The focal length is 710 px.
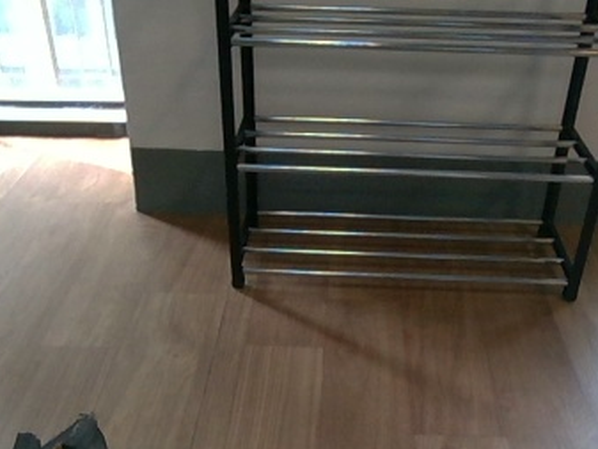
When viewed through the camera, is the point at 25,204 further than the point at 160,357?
Yes

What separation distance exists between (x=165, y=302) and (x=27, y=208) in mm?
432

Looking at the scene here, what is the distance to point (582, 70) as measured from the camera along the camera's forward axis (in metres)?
1.070

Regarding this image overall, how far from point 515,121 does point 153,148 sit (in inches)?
23.41

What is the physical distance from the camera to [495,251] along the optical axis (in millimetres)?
1098

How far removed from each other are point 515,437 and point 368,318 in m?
0.265

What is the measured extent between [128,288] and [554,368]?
599 millimetres

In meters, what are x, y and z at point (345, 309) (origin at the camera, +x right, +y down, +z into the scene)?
(0.065, 0.119, 0.972)

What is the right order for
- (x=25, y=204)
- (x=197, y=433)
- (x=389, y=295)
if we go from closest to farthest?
(x=197, y=433), (x=389, y=295), (x=25, y=204)

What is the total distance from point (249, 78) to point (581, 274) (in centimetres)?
57.5

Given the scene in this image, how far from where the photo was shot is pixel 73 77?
1.685 meters

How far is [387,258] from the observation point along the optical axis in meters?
1.088

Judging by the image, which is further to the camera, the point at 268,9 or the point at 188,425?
the point at 268,9

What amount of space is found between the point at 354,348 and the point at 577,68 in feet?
1.824

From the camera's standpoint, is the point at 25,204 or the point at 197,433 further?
the point at 25,204

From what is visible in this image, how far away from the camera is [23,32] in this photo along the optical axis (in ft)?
5.405

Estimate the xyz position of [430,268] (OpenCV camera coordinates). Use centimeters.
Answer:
(19.9, 6.8, 106.1)

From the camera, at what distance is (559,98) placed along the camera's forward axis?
1113 millimetres

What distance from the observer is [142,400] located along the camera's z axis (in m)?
0.821

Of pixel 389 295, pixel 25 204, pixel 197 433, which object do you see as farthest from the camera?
pixel 25 204

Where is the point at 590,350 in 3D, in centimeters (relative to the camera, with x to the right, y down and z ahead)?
(37.3, 16.1, 88.1)

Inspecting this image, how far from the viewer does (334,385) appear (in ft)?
2.742

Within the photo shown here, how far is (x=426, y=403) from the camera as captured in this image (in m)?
0.805
